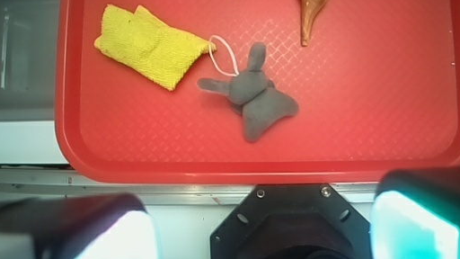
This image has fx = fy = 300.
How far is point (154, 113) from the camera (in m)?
0.28
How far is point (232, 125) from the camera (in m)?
0.28
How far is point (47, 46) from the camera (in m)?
0.29
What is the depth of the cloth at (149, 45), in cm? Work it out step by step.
Actual span ≈ 9.5 cm
Edge pixels: (101, 20), (191, 67)
Span in pixels = √((191 - 101)² + (67 - 20)²) = 102 px
Depth = focal length × actual span / span in pixels = 300 × 9.5 / 102 = 27.9 cm
